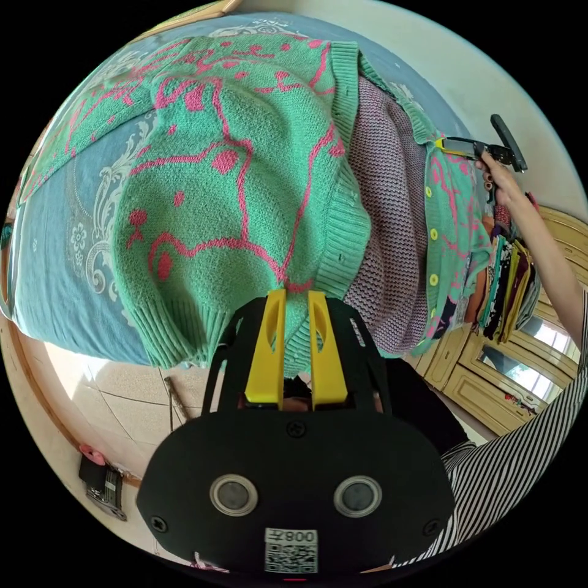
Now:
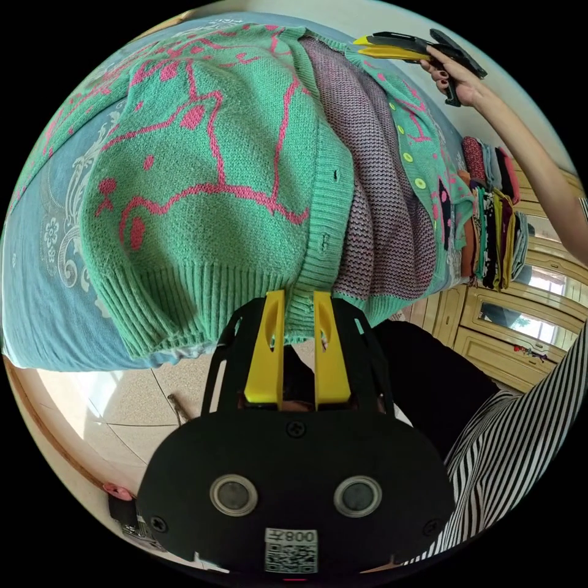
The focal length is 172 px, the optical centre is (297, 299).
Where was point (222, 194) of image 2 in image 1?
[243, 250]
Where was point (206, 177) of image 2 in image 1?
[231, 231]
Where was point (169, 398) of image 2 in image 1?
[165, 380]
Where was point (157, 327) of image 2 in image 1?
[180, 350]
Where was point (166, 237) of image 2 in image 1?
[190, 280]
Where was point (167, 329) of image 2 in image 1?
[188, 352]
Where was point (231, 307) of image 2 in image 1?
hidden
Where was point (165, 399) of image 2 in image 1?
[161, 380]
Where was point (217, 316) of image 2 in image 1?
hidden
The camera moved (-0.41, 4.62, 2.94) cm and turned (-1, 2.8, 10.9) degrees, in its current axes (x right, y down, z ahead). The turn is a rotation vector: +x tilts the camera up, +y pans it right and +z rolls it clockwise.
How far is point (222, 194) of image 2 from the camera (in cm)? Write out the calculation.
Same point in image 1: (243, 250)
Lens distortion: too large to triangulate
Depth by eye ~ 11.3 cm
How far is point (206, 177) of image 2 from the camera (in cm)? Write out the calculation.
Same point in image 1: (231, 231)
Lens distortion: too large to triangulate
Depth by eye ~ 10.5 cm
